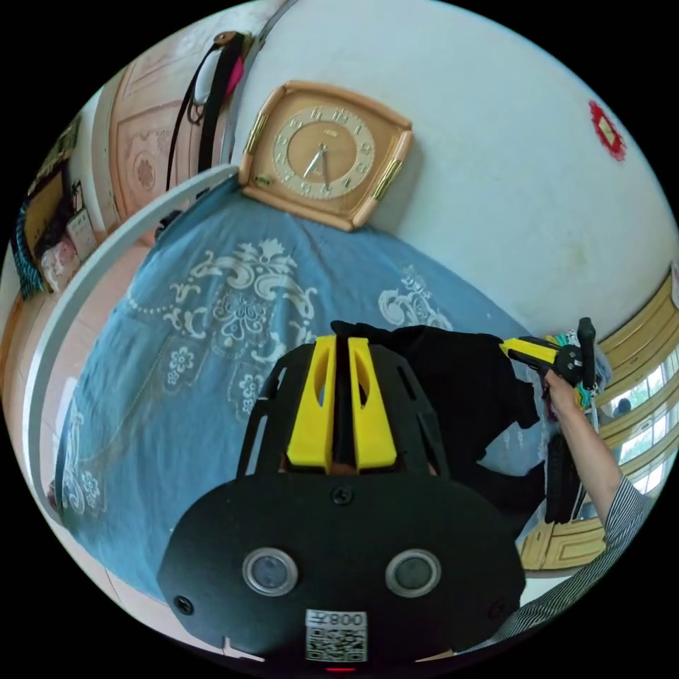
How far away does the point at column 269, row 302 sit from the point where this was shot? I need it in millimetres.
379 mm
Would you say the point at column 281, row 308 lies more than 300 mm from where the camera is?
Yes
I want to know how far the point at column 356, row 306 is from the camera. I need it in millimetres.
467 mm
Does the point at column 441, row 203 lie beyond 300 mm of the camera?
Yes
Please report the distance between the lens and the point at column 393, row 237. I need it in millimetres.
711 mm
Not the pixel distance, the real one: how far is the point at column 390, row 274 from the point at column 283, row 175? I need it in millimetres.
474 mm
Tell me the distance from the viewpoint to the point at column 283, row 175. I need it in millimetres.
474 mm
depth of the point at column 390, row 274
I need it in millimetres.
583 mm
